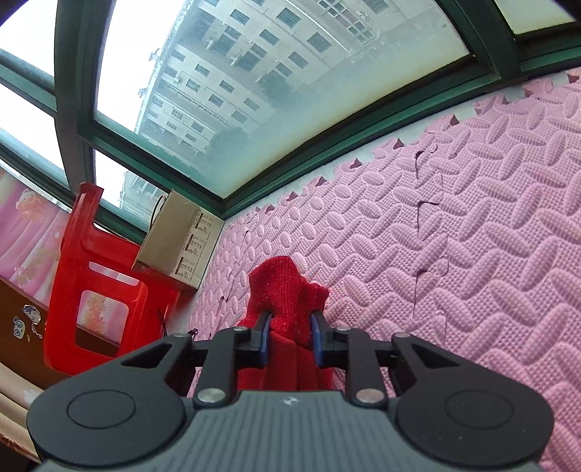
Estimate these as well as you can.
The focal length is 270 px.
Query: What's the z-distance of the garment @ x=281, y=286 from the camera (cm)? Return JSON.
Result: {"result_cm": 14.7}
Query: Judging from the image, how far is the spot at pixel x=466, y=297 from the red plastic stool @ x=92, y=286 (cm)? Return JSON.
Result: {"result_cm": 101.3}
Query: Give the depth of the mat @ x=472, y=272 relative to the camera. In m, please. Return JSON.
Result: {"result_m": 0.128}
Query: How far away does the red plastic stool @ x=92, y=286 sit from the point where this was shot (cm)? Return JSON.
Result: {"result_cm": 75.5}
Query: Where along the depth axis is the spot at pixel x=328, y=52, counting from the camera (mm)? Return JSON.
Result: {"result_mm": 244}
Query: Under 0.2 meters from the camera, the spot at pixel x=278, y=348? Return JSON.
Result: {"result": true}
